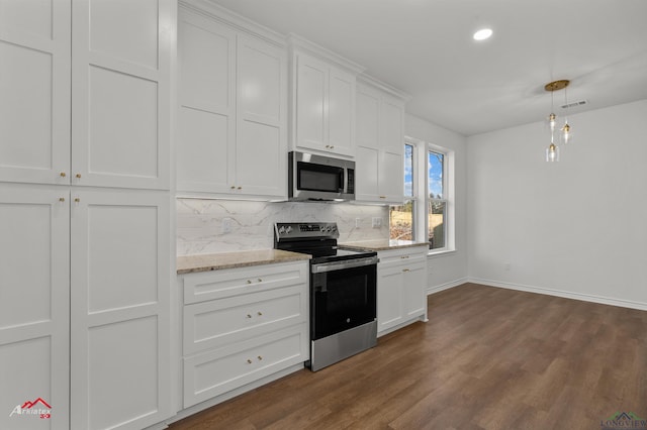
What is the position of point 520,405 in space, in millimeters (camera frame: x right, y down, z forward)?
(1310, 1269, 2055)

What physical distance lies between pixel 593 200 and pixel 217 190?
517cm

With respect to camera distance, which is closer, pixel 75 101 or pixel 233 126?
pixel 75 101

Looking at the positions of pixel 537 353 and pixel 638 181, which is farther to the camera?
pixel 638 181

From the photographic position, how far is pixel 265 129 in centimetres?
259

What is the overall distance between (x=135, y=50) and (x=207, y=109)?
2.14 ft

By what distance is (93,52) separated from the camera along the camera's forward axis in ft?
5.04

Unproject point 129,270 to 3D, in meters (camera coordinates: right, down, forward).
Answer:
(-1.03, 0.29, 1.65)

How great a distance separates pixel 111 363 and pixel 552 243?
5.74m

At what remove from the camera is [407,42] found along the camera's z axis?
276 centimetres

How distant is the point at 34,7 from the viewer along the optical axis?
4.56 ft

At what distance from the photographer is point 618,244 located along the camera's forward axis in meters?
4.28

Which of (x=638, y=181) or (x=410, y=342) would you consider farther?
(x=638, y=181)

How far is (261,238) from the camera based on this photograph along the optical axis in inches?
113

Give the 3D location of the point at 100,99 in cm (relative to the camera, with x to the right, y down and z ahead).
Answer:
(-113, -59, 156)

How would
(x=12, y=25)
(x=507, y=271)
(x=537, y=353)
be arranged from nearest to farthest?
1. (x=12, y=25)
2. (x=537, y=353)
3. (x=507, y=271)

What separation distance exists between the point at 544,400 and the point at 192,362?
2361mm

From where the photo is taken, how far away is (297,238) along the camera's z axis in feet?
10.0

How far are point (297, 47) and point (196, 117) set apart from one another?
3.74ft

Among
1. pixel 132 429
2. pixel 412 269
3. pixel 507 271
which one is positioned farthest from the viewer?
pixel 507 271

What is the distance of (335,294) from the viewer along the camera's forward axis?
263 cm

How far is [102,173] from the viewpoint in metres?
1.56

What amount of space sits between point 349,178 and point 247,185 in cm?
111
